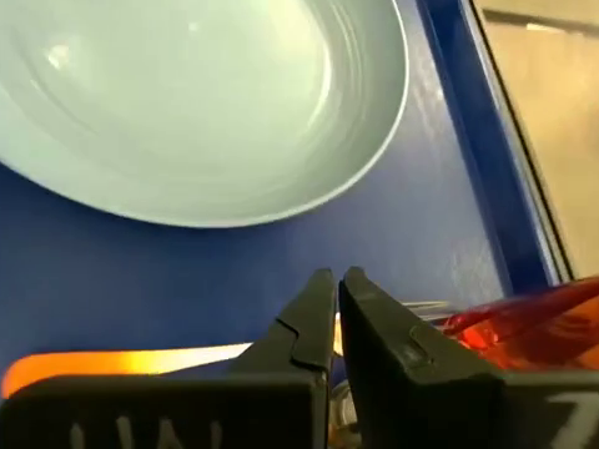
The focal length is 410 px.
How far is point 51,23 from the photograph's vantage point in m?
0.213

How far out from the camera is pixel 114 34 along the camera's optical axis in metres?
0.225

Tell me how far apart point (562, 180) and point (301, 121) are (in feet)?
5.865

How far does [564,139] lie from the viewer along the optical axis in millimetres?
1745

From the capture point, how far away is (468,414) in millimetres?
41

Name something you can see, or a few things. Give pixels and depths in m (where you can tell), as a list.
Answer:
- cup (584, 326)
- plate (179, 92): 0.230 m
- tray (457, 187): 0.295 m

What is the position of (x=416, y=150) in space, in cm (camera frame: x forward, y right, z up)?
(29.0, 8.4, 5.3)

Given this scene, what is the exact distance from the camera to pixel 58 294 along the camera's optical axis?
0.187 meters

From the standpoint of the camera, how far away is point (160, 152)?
21.5 centimetres

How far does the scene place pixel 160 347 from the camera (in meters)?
0.196

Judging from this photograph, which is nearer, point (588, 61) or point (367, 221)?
point (367, 221)

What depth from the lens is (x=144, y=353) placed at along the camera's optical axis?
0.191 meters

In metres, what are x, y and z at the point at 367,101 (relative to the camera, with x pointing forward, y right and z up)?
(0.246, 0.041, 0.075)

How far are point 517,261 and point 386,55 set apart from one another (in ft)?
0.546

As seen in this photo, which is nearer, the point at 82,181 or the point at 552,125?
the point at 82,181

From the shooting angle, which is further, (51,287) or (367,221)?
(367,221)

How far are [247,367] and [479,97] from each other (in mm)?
303

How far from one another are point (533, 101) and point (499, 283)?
1.792m
